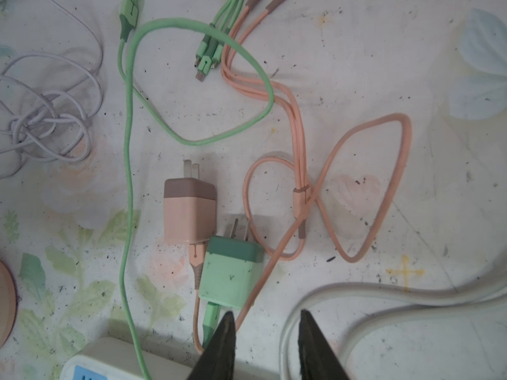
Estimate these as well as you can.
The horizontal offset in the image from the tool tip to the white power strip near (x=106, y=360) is 13.5 centimeters to the left.
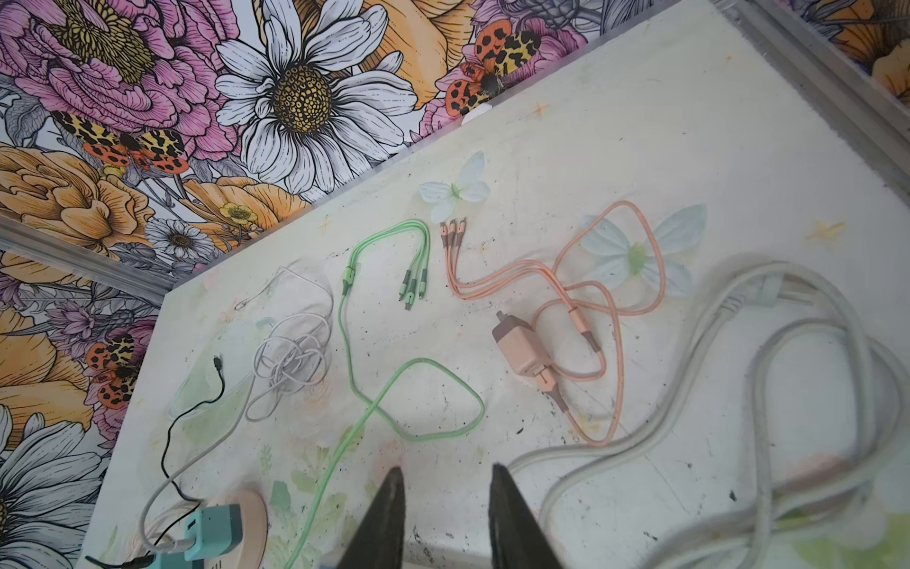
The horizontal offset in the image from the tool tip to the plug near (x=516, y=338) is 6.0 centimeters to the right.
